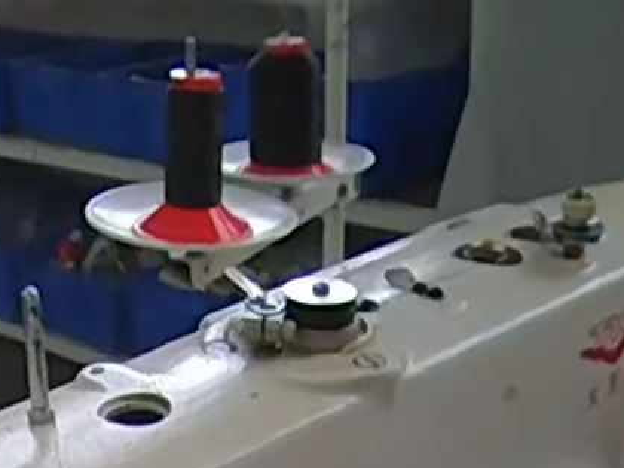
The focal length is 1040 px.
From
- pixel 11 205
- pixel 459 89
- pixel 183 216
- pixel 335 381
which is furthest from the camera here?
pixel 11 205

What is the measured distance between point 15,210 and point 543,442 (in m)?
2.303

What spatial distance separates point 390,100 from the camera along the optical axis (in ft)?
5.504

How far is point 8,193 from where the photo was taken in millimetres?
2550

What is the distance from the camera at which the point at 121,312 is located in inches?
86.71

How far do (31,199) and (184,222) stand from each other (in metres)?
2.031

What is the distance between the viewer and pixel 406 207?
1692 millimetres

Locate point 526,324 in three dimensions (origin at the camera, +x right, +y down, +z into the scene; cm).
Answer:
(8.1, 3.5, 40.3)

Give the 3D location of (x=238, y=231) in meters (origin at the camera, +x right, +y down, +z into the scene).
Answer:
(-0.044, -0.002, 0.620)

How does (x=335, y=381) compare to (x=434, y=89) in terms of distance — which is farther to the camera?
(x=434, y=89)

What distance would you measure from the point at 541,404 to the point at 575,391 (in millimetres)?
24

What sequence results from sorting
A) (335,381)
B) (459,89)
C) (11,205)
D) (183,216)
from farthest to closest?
(11,205) → (459,89) → (183,216) → (335,381)

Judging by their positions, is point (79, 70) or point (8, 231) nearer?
point (79, 70)

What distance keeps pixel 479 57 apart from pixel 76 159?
40.60 inches

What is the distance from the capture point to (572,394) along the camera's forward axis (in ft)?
1.418

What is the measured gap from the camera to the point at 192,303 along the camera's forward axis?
2024 mm

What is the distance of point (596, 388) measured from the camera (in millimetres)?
445

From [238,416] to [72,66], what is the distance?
1.949m

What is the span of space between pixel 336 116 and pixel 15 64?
165.7 centimetres

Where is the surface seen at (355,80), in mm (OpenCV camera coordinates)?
(71, -252, 1733)

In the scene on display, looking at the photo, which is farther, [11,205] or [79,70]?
[11,205]

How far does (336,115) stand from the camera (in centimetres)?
78.9

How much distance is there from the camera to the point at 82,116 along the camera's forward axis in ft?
7.230
